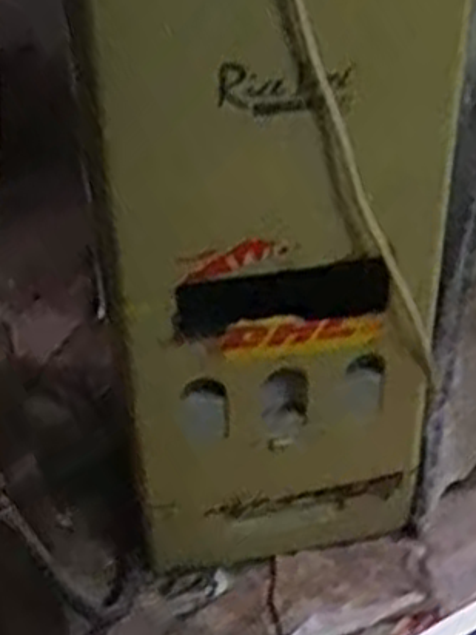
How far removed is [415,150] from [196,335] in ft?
0.743

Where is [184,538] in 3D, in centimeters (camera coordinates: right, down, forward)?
(-5.2, 21.2, 102.6)

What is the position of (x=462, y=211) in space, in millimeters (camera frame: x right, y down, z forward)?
(195, -90, 954)

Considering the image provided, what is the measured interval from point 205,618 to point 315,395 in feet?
0.814

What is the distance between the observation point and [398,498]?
1.063 meters

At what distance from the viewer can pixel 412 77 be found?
2.652ft

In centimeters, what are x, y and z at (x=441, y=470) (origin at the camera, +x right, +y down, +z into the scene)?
(20.6, 15.5, 108.3)

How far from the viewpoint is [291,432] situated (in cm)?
98.2

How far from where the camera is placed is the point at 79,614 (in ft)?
3.145

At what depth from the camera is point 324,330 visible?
0.923m

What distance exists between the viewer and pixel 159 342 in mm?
894

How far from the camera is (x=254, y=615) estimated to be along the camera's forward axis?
102.2cm

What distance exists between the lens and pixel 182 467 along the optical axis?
3.195 feet

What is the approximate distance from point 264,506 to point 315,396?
13.4 cm

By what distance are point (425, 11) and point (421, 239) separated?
18.5 centimetres

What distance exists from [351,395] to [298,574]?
20.3 cm

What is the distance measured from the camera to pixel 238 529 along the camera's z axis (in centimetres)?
103.6
